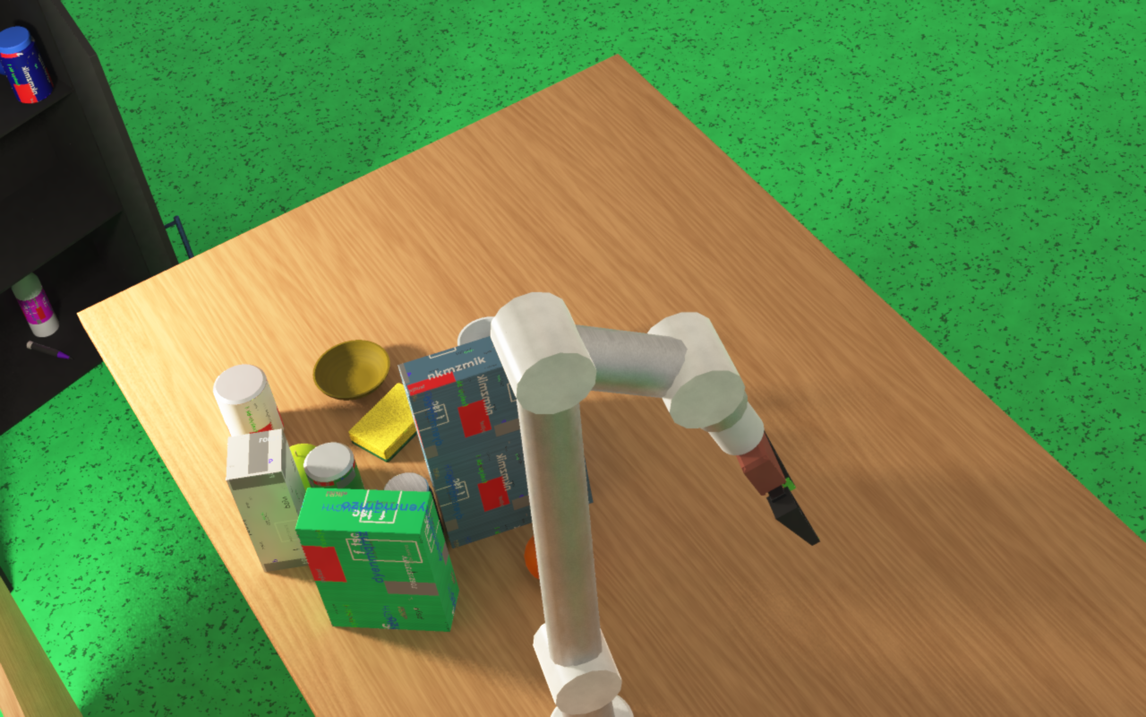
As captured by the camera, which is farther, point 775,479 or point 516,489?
point 516,489

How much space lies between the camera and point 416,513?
7.366 ft

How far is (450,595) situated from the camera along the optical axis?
2.372 m

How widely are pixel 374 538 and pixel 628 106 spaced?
3.452 ft

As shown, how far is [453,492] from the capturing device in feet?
7.826

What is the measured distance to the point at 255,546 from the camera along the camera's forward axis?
2.434 meters

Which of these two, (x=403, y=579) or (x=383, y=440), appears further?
(x=383, y=440)

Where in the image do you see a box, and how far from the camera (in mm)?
[379,558], 2274 mm

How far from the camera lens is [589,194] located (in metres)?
2.895

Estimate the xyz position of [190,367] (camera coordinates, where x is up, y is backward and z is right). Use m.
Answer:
(-0.014, -2.751, -0.561)

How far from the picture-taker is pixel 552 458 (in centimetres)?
182.0

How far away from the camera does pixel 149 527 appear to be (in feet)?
12.194

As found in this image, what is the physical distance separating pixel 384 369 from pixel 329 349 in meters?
0.088

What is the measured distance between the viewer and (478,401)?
228.3 cm

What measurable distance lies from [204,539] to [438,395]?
61.44 inches

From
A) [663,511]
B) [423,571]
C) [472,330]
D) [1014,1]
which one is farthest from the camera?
[1014,1]

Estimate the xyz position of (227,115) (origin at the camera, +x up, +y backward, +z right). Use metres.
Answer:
(0.593, -4.575, -0.842)

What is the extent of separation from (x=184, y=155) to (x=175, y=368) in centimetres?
184.1
